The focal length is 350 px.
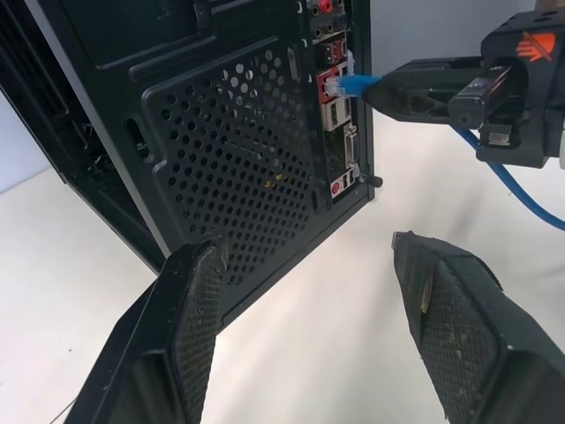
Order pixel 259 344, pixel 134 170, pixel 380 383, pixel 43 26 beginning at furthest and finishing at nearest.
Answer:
pixel 259 344
pixel 380 383
pixel 134 170
pixel 43 26

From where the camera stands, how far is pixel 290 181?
0.792 ft

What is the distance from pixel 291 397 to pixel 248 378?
0.103ft

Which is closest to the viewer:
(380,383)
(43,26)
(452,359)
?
(452,359)

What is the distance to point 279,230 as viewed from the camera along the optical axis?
0.837 feet

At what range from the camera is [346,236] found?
0.996 feet

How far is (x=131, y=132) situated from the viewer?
154 mm

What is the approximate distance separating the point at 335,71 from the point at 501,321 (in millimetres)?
212

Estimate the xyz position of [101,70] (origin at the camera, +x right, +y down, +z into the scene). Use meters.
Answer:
(-0.072, -0.057, 0.137)

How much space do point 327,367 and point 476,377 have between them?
16.6cm

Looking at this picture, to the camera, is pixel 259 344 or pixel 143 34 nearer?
pixel 143 34

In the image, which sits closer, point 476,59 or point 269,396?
point 476,59

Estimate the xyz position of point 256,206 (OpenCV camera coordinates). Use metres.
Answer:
(-0.017, -0.005, 0.230)

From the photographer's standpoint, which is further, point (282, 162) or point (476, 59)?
point (282, 162)

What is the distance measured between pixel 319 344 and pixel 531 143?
0.540ft

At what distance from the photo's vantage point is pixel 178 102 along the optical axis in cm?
16.4

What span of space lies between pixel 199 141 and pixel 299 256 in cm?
13.8

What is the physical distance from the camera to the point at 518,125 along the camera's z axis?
6.02 inches

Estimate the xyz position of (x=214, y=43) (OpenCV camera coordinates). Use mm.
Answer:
(-33, -82, 166)

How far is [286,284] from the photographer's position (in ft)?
0.905

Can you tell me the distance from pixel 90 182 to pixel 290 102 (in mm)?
304

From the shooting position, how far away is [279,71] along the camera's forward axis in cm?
20.0

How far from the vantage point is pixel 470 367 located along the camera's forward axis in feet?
0.209
